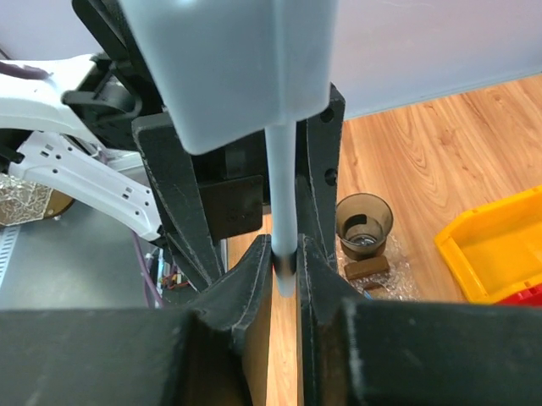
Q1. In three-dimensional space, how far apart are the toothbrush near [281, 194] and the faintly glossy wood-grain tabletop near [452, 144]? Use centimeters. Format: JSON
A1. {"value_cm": 63.7}

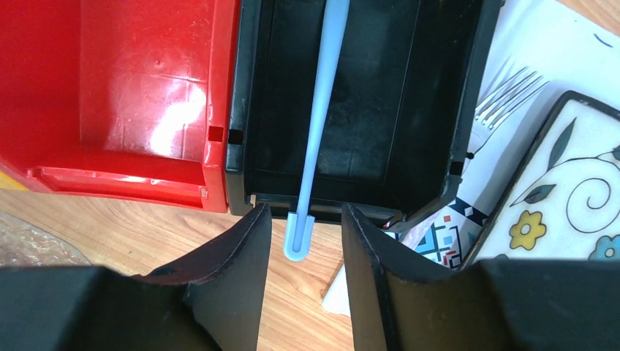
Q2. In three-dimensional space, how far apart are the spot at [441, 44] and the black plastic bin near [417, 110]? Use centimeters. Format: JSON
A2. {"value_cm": 4.0}

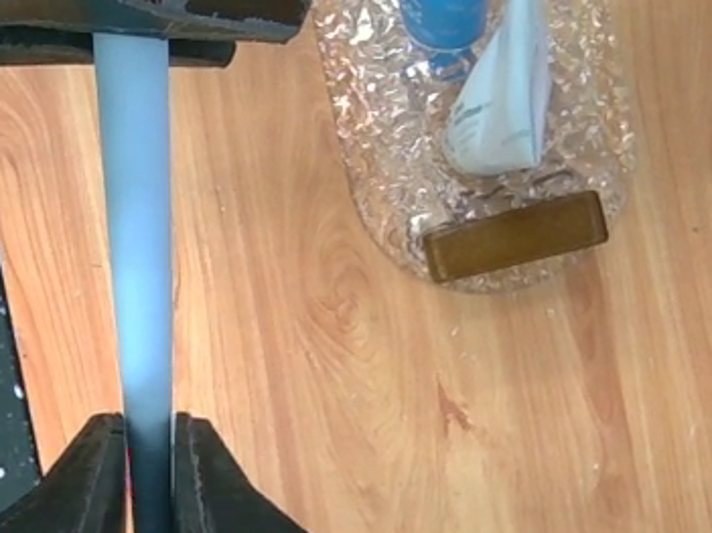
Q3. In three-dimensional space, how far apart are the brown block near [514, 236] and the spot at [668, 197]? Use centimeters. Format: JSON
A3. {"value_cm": 11.0}

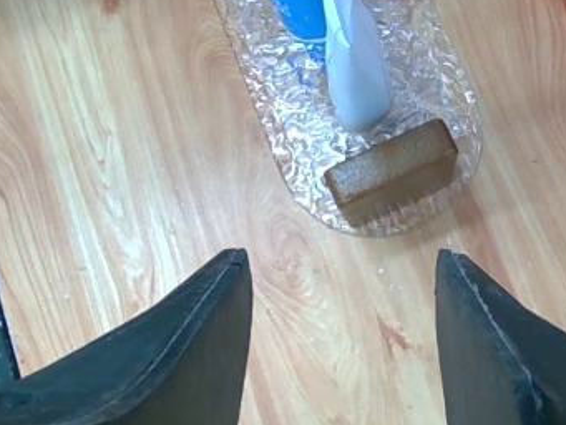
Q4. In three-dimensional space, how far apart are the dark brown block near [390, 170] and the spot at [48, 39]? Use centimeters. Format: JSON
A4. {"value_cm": 24.9}

